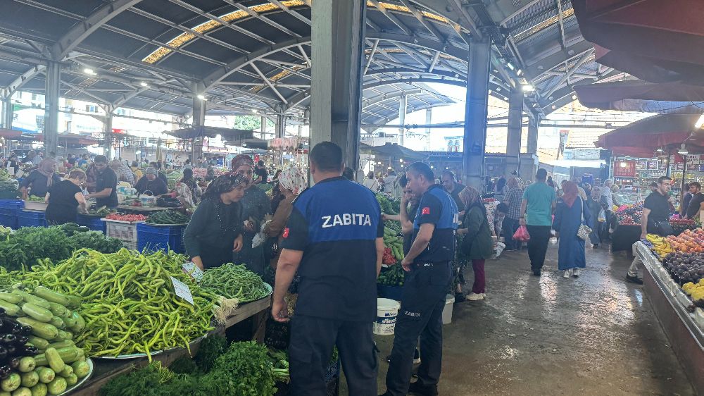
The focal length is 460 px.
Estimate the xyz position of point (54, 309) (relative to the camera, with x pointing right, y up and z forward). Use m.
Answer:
(-1.46, -0.55, 2.24)

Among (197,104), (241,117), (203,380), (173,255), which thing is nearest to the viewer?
(203,380)

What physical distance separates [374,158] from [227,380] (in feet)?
72.7

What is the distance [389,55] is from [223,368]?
63.4ft

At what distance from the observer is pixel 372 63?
22.2 metres

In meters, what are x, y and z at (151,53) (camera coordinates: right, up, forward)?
(-7.92, 5.70, 17.95)

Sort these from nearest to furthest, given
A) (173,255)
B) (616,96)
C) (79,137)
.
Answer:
(173,255) → (616,96) → (79,137)

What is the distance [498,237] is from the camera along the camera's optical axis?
438 inches

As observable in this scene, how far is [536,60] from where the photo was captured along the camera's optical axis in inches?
706

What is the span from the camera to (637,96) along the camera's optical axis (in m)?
5.17

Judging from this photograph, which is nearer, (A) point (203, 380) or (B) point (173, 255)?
(A) point (203, 380)

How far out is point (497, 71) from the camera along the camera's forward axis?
17562 mm

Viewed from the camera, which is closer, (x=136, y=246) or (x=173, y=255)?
(x=173, y=255)

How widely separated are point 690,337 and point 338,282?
3817 millimetres

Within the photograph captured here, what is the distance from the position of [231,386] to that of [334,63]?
9.97ft

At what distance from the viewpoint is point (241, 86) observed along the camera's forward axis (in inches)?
985

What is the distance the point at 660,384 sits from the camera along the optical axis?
4.24m

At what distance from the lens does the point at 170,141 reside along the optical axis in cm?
2412

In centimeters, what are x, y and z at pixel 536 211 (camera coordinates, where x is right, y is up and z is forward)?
(340, -24, 842)

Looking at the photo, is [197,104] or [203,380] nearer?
[203,380]

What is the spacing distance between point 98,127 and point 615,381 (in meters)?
50.2

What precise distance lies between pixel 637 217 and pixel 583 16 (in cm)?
1060

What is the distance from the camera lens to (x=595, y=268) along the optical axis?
378 inches
